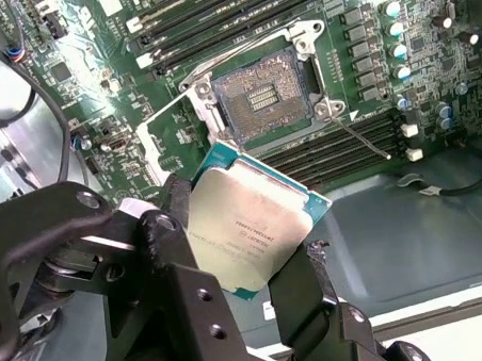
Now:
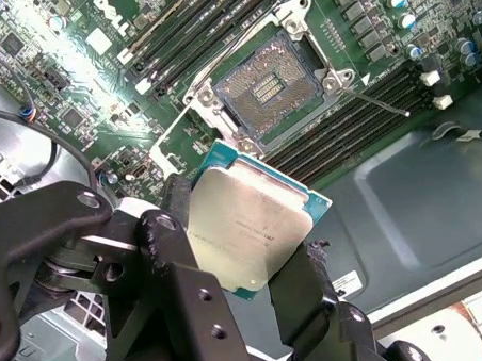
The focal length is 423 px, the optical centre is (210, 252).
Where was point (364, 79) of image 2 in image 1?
[351, 114]
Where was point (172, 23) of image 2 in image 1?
[188, 7]
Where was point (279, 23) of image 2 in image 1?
[290, 39]
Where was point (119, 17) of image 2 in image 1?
out of view
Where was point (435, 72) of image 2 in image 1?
[415, 126]
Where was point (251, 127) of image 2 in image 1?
[237, 130]
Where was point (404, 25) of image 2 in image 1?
[399, 75]
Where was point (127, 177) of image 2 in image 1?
[102, 147]
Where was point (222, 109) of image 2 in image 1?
[215, 105]
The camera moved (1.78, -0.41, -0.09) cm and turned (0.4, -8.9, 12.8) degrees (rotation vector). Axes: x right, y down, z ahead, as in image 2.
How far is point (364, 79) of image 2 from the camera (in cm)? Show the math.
Match in image 1: (351, 114)
Lens distortion: small
Corrected for the turn = (351, 114) rotated by (-0.4, 8.9, -12.8) degrees = (391, 72)
Parallax in x = 391 - 364 = 27 px
Pixels from centre = 391 - 210 = 181 px
Depth = (focal length * move right - pixels from centre * move ahead) / parallax = (423 * 1.78 - 181 * (-0.09)) / 27 = (752.94 - (-16.29)) / 27 = 769.23 / 27 = 28.5 cm
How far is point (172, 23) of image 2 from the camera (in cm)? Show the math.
Match in image 1: (188, 7)
Lens distortion: small
Corrected for the turn = (188, 7) rotated by (-0.4, 8.9, -12.8) degrees = (200, 16)
Parallax in x = 200 - 172 = 28 px
Pixels from centre = 200 - 210 = -10 px
Depth = (focal length * move right - pixels from centre * move ahead) / parallax = (423 * 1.78 - (-10) * (-0.09)) / 28 = (752.94 - 0.9) / 28 = 752.04 / 28 = 26.9 cm
